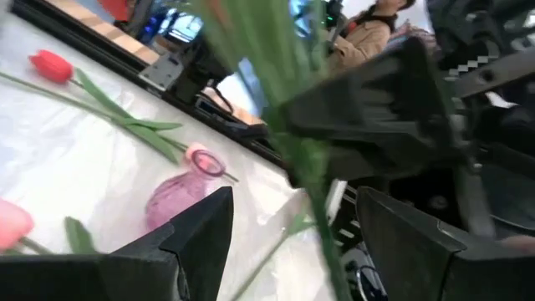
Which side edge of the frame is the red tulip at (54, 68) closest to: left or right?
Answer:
left
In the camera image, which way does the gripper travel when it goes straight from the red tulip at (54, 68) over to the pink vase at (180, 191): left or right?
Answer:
right
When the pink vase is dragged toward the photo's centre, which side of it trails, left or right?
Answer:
left
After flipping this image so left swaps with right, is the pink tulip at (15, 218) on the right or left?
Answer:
right
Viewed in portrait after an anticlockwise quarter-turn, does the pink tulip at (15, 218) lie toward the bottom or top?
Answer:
bottom
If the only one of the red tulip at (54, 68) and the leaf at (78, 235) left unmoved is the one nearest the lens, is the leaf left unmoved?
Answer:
yes
